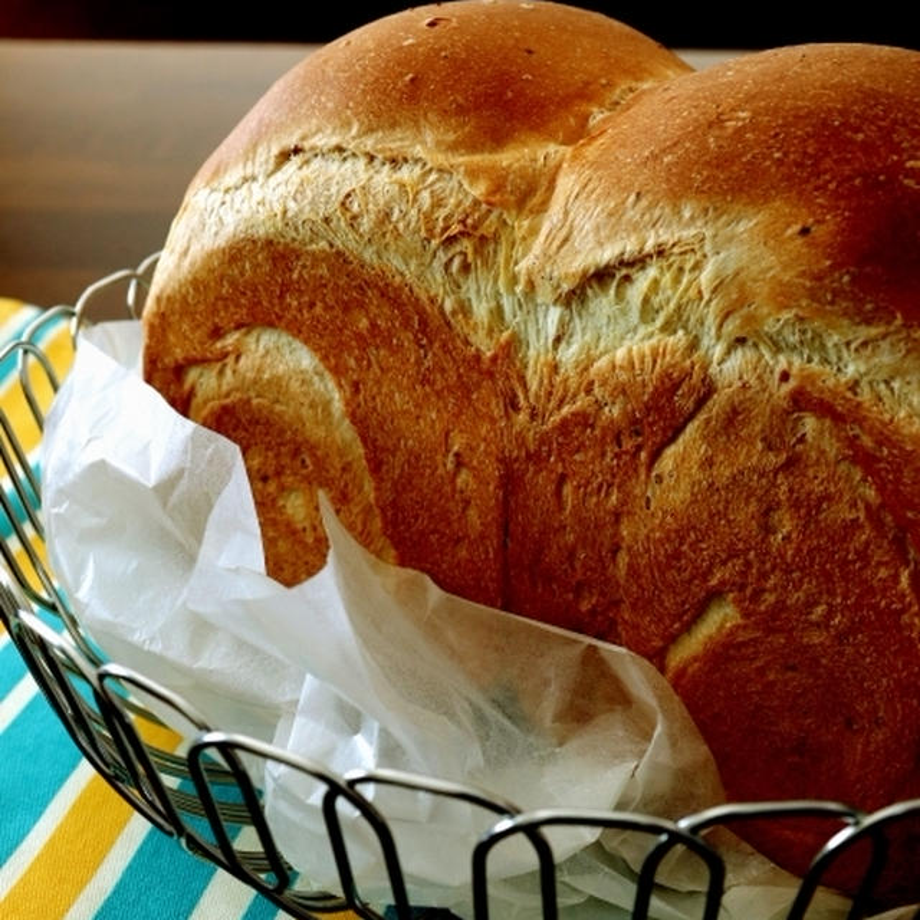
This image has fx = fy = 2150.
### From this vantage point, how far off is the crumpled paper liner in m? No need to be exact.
approximately 0.44 m

